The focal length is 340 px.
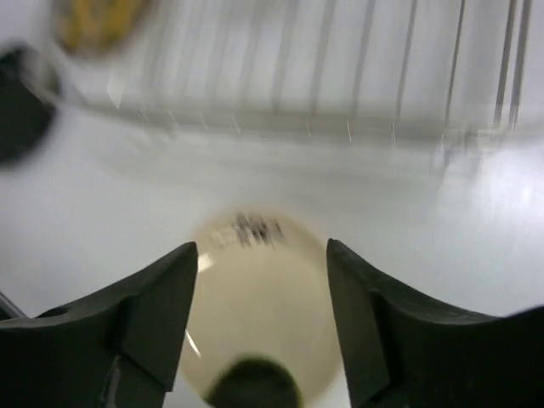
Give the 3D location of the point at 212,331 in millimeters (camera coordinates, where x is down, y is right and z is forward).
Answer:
(100, -49, 268)

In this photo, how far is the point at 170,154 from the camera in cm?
30.8

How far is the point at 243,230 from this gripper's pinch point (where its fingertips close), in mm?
125

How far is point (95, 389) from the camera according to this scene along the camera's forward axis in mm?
67

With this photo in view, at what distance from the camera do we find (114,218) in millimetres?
321

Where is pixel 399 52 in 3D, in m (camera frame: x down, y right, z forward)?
(-0.115, 0.094, 0.249)

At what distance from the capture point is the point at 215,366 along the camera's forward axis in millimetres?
262

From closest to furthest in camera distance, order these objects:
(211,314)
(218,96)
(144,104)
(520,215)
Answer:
(520,215)
(211,314)
(218,96)
(144,104)

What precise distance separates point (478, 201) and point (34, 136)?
44.1 cm

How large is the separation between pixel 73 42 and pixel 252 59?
22.5 centimetres

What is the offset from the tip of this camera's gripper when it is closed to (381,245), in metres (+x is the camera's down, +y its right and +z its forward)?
(0.008, 0.081, 0.087)

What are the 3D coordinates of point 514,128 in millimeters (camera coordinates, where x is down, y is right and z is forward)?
(-51, 157, 217)

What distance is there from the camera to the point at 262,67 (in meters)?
0.287

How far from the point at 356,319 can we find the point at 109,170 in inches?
12.03

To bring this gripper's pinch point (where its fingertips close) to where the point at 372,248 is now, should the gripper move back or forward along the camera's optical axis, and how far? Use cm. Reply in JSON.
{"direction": "forward", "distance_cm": 8.8}

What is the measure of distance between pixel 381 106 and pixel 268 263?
0.146m

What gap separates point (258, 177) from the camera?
0.275 m

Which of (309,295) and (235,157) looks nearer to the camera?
(309,295)

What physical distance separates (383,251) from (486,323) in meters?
0.202

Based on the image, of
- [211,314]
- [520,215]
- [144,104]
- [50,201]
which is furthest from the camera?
[50,201]

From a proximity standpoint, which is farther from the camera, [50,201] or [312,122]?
[50,201]

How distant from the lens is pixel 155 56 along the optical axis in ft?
1.081

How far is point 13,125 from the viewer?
0.385 meters

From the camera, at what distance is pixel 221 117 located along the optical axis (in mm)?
295

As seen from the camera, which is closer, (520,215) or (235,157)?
(520,215)

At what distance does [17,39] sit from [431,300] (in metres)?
0.528

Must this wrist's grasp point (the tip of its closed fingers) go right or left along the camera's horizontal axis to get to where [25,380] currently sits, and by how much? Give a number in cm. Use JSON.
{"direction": "left", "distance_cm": 3.4}
